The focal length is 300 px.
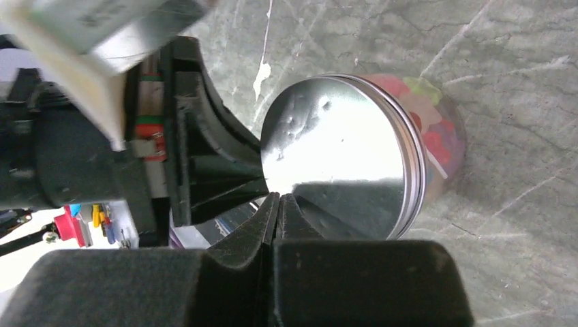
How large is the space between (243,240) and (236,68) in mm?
211

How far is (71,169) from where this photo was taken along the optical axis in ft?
0.405

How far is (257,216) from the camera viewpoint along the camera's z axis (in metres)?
0.110

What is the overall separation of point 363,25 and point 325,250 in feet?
0.554

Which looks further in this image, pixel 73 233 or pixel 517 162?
pixel 73 233

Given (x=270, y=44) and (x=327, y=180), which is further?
(x=270, y=44)

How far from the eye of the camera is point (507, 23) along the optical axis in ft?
0.415

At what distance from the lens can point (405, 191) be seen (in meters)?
0.109

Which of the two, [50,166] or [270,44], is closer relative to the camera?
[50,166]

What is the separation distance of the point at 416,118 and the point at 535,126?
57 millimetres

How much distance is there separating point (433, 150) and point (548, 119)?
2.02 inches

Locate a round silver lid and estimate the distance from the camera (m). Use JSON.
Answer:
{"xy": [337, 153], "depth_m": 0.125}

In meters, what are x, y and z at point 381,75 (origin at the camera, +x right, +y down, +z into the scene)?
(0.041, -0.041, 0.140)

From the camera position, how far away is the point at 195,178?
0.168m

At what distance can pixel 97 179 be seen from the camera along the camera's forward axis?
0.416 feet

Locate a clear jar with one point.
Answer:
(443, 136)

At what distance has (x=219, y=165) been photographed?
0.164 m

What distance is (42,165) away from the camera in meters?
0.121

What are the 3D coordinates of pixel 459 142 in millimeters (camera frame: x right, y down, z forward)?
(81, -10, 144)
